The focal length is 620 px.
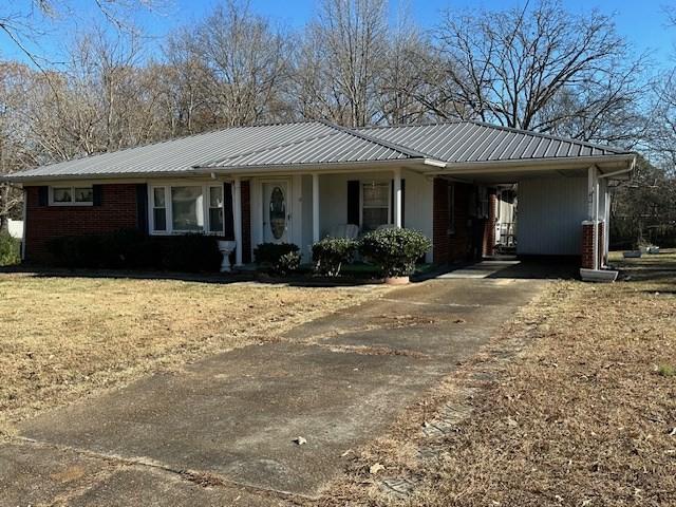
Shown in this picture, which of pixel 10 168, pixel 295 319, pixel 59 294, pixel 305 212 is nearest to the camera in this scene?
pixel 295 319

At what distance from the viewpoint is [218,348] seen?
6652 mm

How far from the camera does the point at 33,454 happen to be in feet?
12.4

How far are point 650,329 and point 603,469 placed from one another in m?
4.47

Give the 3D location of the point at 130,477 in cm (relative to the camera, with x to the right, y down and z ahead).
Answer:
(-115, 124, 344)

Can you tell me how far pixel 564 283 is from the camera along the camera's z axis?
12008 millimetres

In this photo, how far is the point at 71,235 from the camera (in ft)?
55.4

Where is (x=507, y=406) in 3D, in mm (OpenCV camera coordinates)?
(1229, 1106, 4504)

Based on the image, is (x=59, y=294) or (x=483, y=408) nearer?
(x=483, y=408)

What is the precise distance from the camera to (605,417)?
421 centimetres

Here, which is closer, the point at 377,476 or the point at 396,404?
the point at 377,476

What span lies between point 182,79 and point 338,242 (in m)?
25.1

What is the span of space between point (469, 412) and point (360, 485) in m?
1.40

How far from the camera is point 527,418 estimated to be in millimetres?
4223

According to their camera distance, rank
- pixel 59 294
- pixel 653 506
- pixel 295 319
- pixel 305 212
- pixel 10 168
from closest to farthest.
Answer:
1. pixel 653 506
2. pixel 295 319
3. pixel 59 294
4. pixel 305 212
5. pixel 10 168

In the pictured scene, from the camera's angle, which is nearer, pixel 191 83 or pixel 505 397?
pixel 505 397

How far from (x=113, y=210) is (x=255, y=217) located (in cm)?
409

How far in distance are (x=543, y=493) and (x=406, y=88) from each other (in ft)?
103

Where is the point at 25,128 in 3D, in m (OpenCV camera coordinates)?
(-15.02, -6.02, 29.91)

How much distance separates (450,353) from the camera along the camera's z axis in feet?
20.7

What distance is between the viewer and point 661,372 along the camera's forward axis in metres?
5.30

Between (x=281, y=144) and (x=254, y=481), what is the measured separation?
1315 cm

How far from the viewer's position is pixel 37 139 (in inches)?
1175
